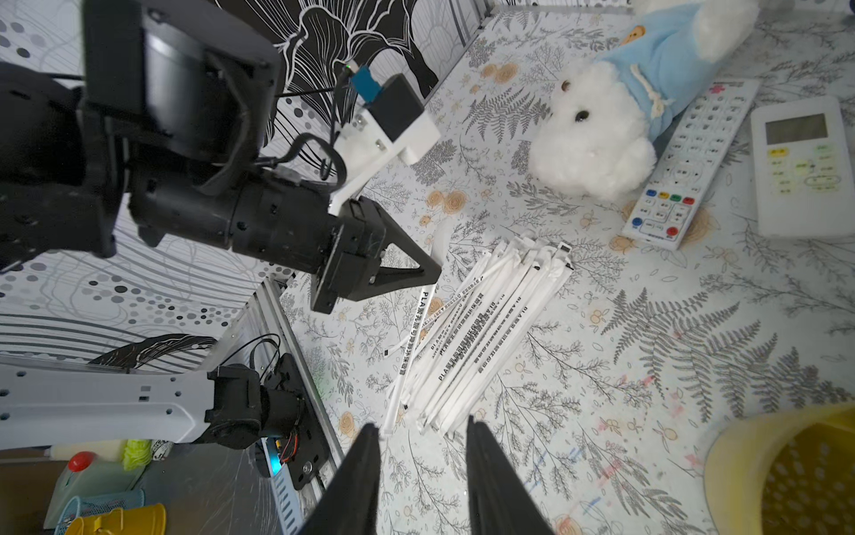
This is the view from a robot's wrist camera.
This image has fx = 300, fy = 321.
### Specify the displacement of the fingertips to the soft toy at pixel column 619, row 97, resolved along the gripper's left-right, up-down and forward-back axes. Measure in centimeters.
Right by 18.5 cm, up by 9.6 cm, forward by 26.4 cm

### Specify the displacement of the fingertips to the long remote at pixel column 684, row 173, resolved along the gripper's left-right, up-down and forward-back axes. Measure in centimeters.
Right by 26.0 cm, up by 3.2 cm, forward by 24.8 cm

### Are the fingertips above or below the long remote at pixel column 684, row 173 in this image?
Below

